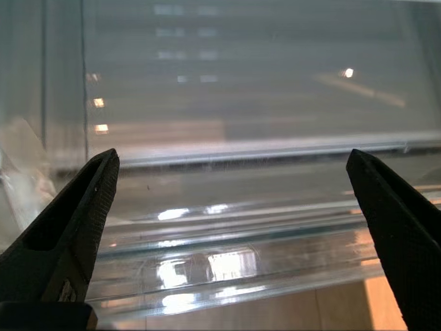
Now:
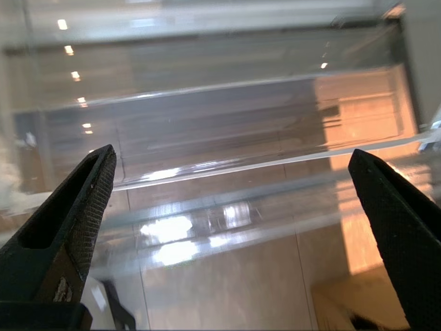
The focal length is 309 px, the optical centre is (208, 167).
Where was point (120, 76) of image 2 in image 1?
[171, 207]
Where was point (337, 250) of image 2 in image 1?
out of view
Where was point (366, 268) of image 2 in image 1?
out of view
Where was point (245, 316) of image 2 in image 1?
out of view
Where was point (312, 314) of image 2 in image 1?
out of view
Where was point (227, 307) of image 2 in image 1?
out of view
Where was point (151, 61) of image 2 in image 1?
[205, 191]
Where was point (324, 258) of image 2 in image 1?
out of view
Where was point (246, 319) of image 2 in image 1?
out of view
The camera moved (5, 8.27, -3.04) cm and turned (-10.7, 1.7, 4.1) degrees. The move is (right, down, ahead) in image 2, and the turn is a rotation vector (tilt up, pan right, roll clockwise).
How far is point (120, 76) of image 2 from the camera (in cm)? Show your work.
In image 1: (171, 207)
Lens distortion: small
Corrected for the turn = (171, 207) rotated by (10.7, -1.7, -4.1) degrees = (163, 152)
Shift in y = 152 − 76 = 76 px
Pixels from centre = 152 − 167 = -15 px
Depth = (focal length × move down − pixels from centre × move ahead) ÷ shift = (309 × 8.27 − (-15) × (-3.04)) ÷ 76 = (2555.43 − 45.6) ÷ 76 = 2509.83 ÷ 76 = 33.0 cm
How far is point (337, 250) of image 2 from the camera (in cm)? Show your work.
In image 1: out of view, so can't triangulate
Depth ≈ 114.8 cm
